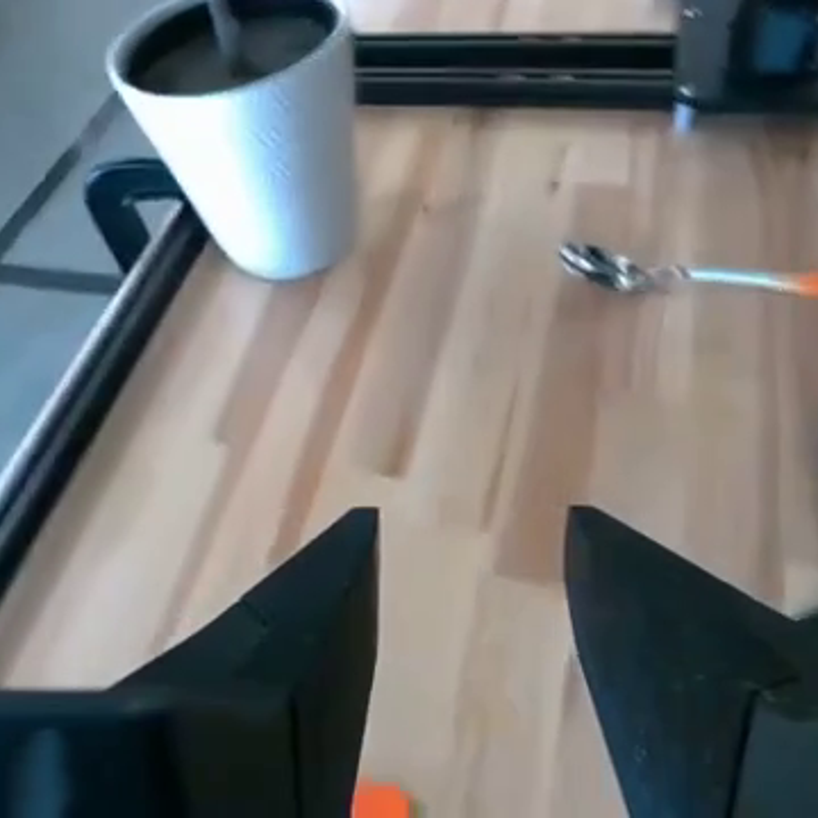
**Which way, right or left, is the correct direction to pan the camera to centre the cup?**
Left

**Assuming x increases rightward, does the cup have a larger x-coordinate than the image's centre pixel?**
No

